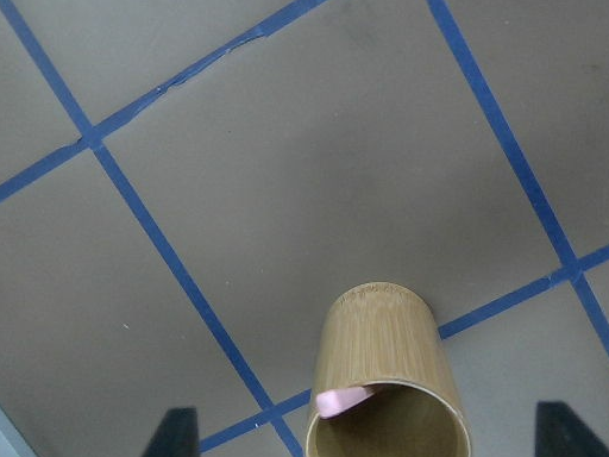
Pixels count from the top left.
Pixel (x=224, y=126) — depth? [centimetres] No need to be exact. 37 centimetres
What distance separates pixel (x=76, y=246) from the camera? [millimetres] 401 millimetres
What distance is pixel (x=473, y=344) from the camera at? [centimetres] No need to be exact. 39 centimetres
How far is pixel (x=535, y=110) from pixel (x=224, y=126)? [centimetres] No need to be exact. 20 centimetres
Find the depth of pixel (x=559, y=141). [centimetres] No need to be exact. 35 centimetres
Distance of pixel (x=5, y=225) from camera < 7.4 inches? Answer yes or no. No
